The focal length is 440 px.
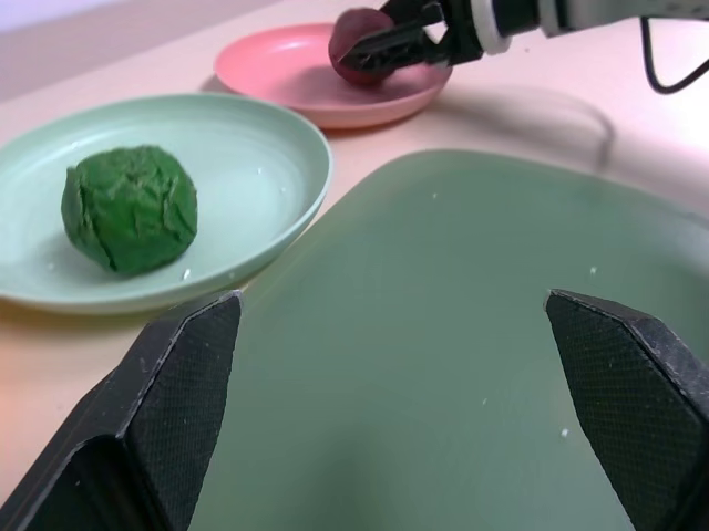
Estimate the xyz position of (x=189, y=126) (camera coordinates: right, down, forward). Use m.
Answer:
(-0.115, -0.099, 0.305)

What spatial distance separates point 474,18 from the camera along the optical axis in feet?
0.925

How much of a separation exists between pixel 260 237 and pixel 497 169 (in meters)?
0.156

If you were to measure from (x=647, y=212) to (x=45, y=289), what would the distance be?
31.1cm

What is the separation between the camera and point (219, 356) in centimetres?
8.7

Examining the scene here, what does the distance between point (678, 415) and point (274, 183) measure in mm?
235

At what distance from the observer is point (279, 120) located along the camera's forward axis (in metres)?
0.293

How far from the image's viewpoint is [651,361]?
0.067m

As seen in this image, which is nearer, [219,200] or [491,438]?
[491,438]

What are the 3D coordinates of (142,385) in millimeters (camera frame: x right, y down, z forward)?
(-30, 17, 62)

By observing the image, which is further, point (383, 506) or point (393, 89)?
point (393, 89)

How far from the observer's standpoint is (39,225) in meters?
0.229

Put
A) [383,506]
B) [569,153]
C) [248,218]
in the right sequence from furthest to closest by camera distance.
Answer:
[569,153] → [248,218] → [383,506]

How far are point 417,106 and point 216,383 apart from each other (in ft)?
0.933

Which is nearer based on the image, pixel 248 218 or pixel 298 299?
pixel 298 299

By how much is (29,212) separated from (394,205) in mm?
201

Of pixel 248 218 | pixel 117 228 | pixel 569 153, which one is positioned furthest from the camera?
pixel 569 153

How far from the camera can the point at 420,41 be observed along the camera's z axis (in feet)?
0.988

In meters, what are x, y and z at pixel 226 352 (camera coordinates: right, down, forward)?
(-0.027, 0.018, 0.091)

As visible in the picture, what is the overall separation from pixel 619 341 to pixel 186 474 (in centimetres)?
7.6

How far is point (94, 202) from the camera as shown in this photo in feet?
0.620

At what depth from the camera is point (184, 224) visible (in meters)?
0.210

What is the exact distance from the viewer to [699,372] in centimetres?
6.4
